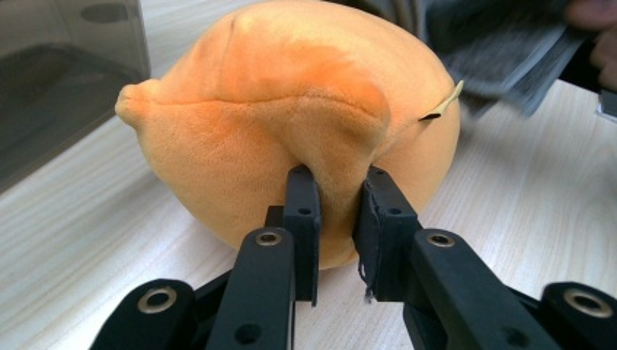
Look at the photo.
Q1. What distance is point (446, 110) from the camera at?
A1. 0.118 meters

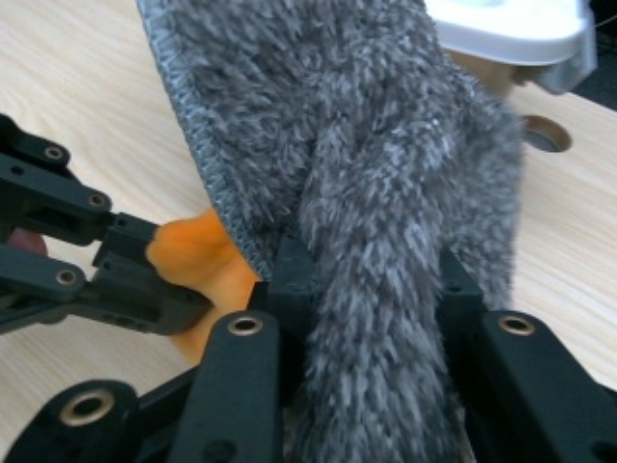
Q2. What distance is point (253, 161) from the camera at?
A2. 0.097 meters

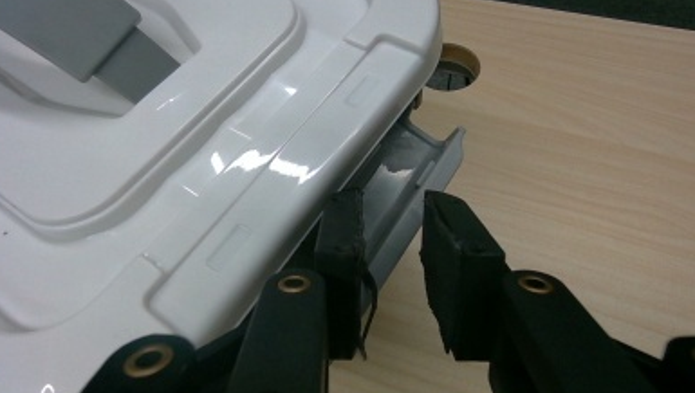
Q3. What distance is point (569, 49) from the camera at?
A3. 0.283 meters

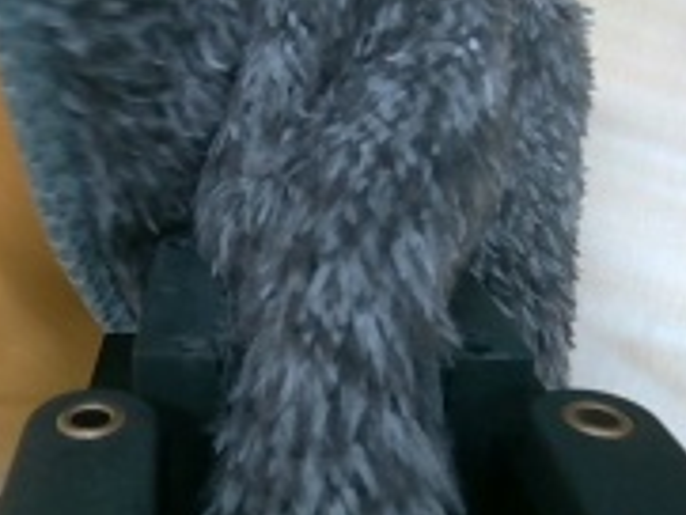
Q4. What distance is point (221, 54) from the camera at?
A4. 0.097 meters

